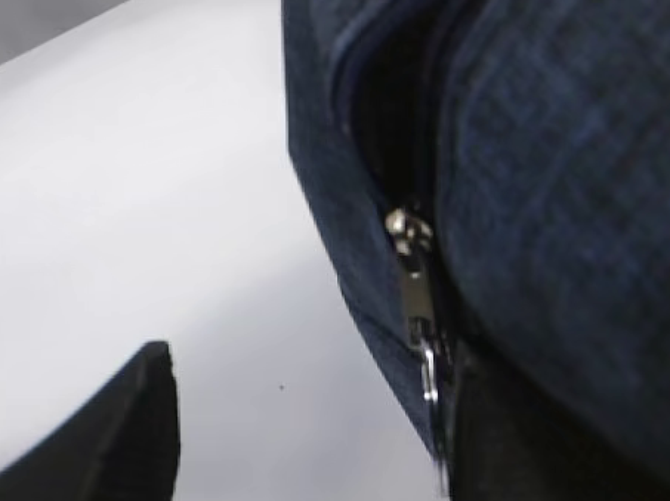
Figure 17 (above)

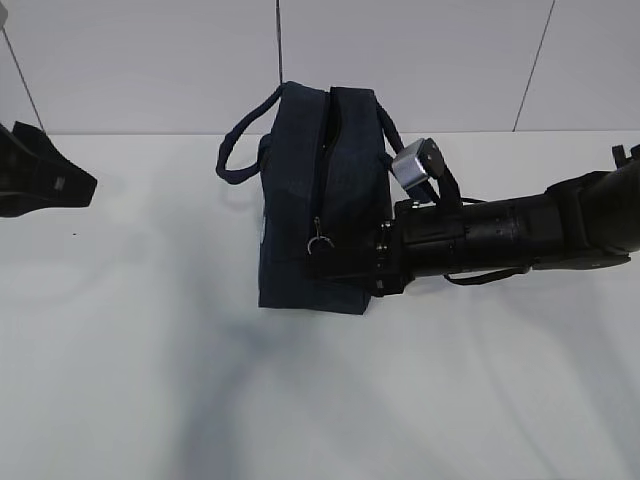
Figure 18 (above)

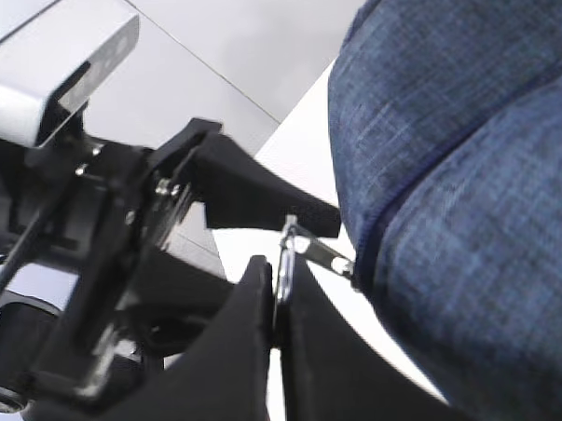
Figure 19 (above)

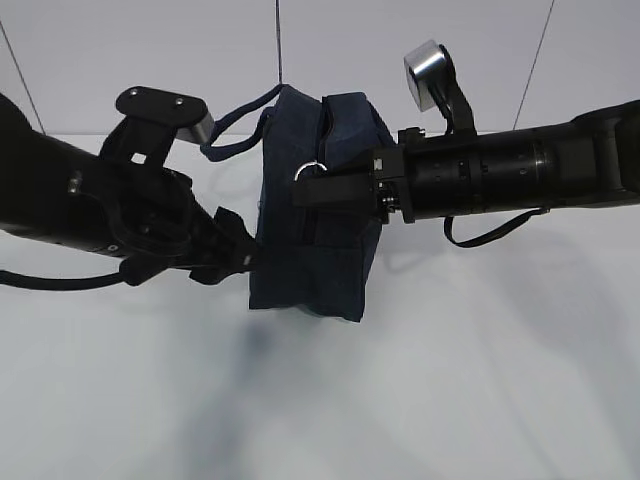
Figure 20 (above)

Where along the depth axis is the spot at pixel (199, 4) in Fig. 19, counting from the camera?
40.1 inches

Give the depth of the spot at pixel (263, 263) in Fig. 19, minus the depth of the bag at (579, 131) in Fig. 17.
1.6 inches

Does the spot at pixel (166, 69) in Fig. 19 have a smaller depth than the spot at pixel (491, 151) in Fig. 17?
no

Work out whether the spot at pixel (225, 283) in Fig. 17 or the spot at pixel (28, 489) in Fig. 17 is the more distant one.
the spot at pixel (225, 283) in Fig. 17

